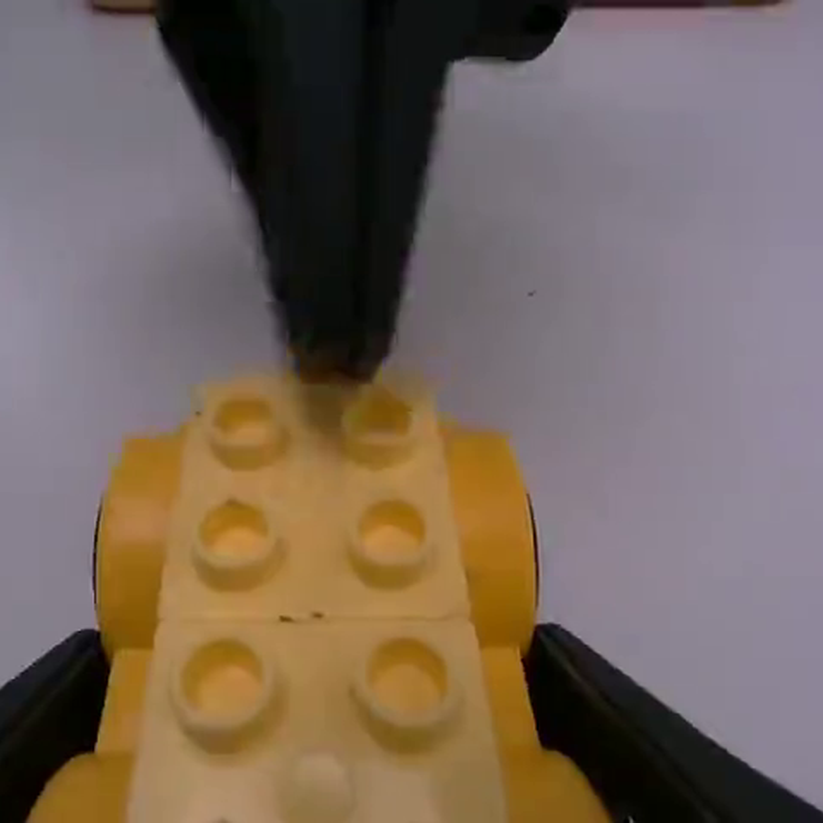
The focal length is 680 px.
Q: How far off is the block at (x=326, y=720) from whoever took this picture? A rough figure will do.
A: Roughly 6 centimeters from the viewpoint.
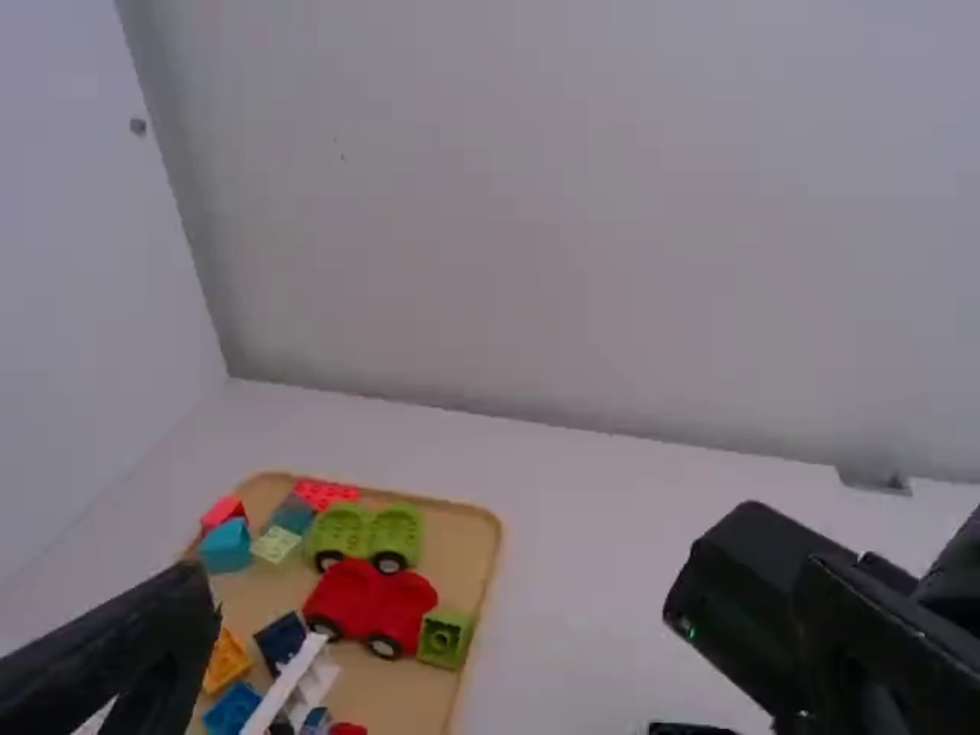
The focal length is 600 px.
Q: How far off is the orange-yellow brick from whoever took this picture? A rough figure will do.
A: Roughly 42 centimeters from the viewpoint.
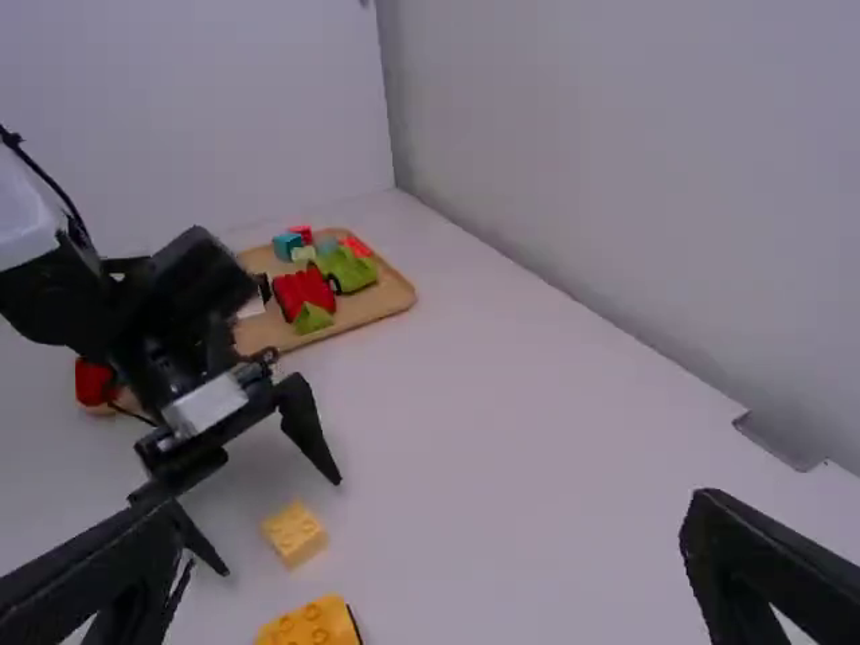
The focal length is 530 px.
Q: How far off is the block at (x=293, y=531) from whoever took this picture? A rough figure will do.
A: Roughly 37 centimeters from the viewpoint.
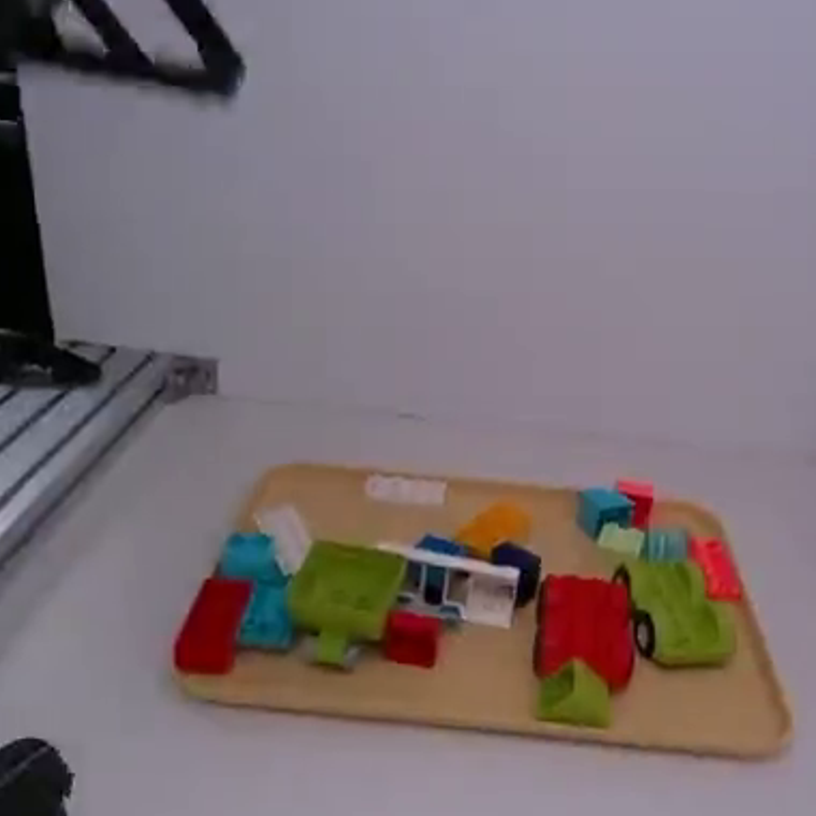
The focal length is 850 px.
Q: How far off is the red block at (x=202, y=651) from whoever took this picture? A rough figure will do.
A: Roughly 50 centimeters from the viewpoint.
